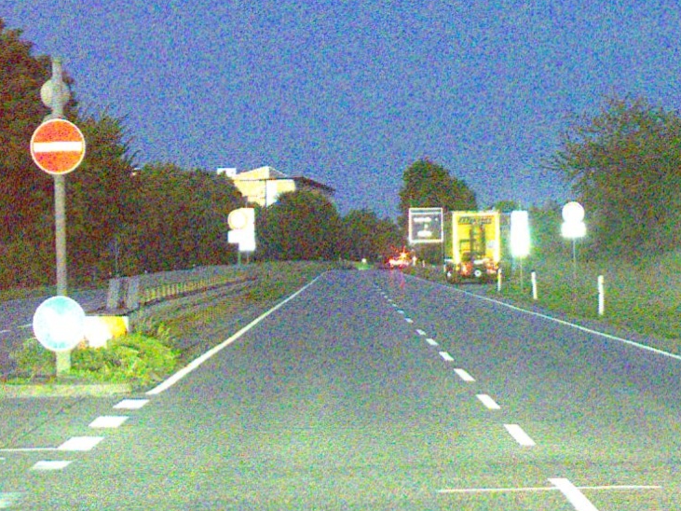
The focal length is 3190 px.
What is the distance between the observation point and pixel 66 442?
2576 centimetres

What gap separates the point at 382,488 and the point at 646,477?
2011 mm

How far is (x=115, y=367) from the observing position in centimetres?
3458

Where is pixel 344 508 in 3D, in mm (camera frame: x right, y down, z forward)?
(23, 1512, 19207)

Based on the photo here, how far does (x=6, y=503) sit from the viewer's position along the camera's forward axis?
1981 centimetres

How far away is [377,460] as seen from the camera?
77.9 feet

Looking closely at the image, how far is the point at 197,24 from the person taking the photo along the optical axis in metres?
35.2

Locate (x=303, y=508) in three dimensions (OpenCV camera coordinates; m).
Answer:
(-0.23, 1.52, 19.24)

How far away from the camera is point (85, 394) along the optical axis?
33.2 metres

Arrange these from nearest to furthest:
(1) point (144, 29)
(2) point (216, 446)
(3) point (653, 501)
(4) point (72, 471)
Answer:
(3) point (653, 501)
(4) point (72, 471)
(2) point (216, 446)
(1) point (144, 29)

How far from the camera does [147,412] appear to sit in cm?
2970

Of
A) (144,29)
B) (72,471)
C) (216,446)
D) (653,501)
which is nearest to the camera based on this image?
(653,501)

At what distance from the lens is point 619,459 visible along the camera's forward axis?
24.0 meters

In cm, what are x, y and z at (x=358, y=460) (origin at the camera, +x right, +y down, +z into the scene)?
(13, 151, 2372)

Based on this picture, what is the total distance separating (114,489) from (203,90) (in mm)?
15032

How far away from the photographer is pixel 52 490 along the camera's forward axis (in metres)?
20.7

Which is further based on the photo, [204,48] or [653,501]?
[204,48]

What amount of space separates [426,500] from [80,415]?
1003 centimetres

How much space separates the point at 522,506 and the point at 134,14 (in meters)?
16.6

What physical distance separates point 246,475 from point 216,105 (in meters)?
13.3

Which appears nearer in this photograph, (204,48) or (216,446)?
(216,446)

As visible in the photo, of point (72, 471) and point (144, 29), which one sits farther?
point (144, 29)

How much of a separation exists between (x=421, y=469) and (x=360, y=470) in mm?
438
